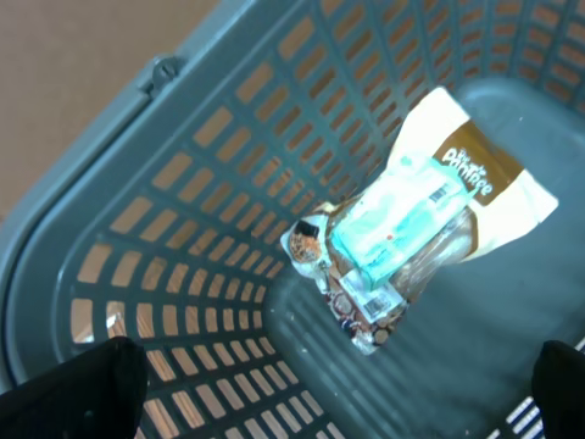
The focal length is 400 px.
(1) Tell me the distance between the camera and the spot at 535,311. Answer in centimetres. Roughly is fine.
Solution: 32
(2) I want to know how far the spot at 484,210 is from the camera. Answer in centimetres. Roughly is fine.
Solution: 33
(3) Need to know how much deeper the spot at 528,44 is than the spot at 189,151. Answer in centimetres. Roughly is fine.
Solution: 8
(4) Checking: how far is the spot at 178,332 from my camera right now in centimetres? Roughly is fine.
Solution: 30
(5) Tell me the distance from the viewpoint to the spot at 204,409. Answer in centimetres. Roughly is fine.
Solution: 26
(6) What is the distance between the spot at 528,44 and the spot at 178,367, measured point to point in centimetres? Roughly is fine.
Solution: 38
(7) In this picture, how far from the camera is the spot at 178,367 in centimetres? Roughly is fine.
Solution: 28
